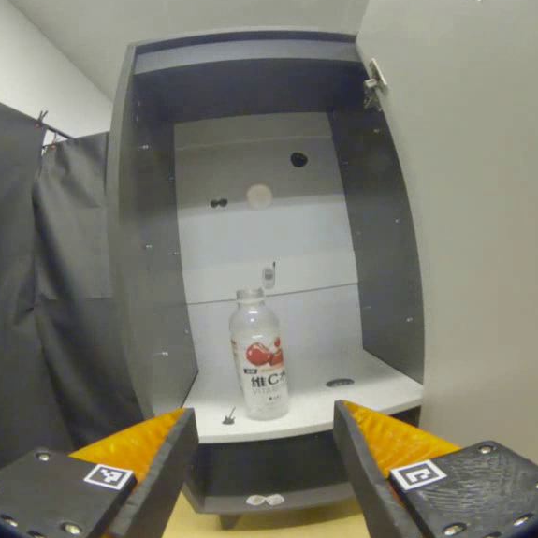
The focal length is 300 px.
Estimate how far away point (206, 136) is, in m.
0.594
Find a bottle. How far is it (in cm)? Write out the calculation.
Position in the image: (255, 340)
Edge pixels: (234, 358), (283, 349)
Size in the image = sqrt((283 - 234)^2 + (358 - 349)^2) = 50 px
Physical size: about 6.1 cm
Depth = focal length * physical size / size in the image = 300 * 6.1 / 50 = 36.6 cm
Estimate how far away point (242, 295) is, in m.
0.364
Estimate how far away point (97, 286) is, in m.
0.894
